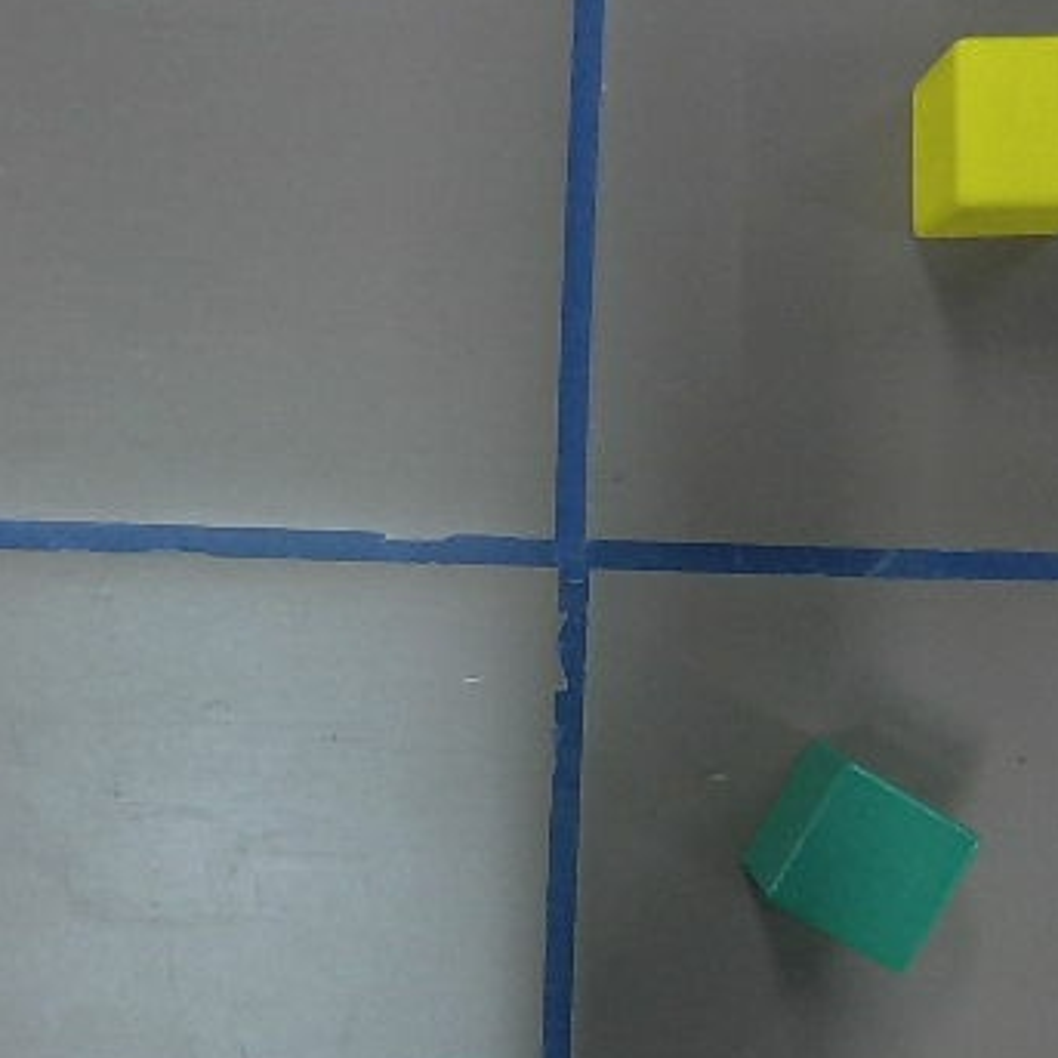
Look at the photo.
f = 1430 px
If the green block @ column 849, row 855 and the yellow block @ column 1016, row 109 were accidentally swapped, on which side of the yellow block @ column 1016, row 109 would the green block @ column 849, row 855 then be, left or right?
right
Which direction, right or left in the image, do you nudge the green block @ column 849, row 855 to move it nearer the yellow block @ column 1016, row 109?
right
